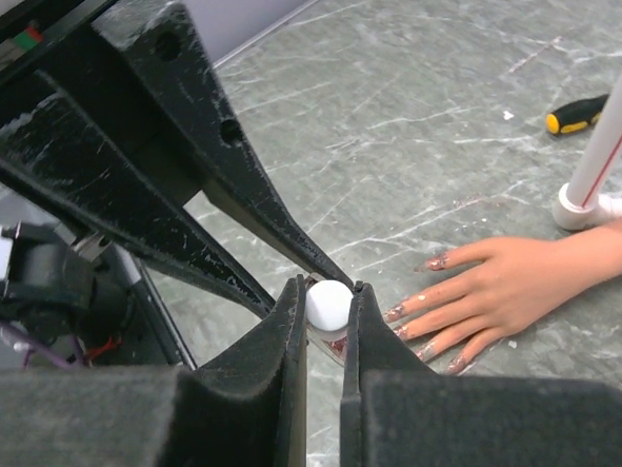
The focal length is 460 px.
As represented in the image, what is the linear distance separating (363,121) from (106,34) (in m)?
0.457

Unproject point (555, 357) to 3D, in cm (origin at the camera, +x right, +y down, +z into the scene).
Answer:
(21.7, 11.0, 38.6)

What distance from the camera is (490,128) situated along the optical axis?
0.501 m

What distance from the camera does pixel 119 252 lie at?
546 millimetres

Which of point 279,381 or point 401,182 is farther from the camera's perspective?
point 401,182

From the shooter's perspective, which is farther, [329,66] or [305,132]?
[329,66]

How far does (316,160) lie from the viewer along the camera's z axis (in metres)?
0.543

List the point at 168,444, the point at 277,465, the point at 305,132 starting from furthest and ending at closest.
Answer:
the point at 305,132 > the point at 277,465 > the point at 168,444

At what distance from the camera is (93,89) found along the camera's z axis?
128 mm

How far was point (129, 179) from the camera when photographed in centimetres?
13.3

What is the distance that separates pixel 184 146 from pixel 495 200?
392 millimetres

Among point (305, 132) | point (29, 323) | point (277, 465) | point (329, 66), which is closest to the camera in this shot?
point (277, 465)

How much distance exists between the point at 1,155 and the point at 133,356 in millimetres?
418

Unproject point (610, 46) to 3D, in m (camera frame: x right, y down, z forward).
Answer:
(0.355, -0.221, 0.506)

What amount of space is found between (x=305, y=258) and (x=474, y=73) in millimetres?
467

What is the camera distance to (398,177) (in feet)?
1.655

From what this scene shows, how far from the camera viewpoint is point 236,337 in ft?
1.560

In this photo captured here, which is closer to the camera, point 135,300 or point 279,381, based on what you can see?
point 279,381

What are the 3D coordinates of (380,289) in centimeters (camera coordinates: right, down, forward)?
(7.1, 5.6, 45.5)

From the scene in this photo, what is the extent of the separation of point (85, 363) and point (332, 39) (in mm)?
495

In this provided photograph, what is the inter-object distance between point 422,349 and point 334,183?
21.2 centimetres

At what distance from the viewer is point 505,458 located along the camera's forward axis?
28mm

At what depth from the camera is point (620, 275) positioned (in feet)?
1.309
